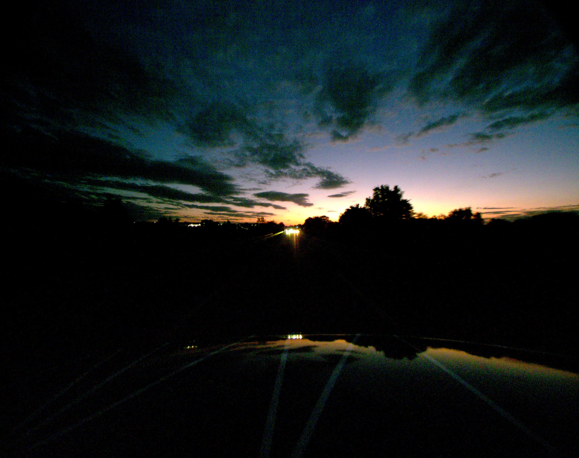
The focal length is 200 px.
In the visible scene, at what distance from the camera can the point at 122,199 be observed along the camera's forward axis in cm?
4613

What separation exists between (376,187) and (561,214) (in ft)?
85.0

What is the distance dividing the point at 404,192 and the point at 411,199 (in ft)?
10.2

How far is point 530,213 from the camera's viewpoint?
36137mm

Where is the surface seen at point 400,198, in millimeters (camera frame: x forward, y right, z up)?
(40511, 21806, 6582)

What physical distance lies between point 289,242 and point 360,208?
44473mm

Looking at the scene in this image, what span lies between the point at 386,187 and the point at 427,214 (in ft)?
42.5

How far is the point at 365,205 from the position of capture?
51.9 metres

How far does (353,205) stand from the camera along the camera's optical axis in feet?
224

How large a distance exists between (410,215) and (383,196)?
856 centimetres

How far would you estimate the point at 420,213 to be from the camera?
110 ft

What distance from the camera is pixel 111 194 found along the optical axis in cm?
4589

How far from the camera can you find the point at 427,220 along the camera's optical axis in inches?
1299

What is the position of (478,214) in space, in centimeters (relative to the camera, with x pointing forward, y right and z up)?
(7659, 7080, 635)

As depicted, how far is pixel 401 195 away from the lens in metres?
40.1

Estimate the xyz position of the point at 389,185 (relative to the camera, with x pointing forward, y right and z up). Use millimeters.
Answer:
(44674, 21613, 9916)

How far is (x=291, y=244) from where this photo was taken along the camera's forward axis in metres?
22.2
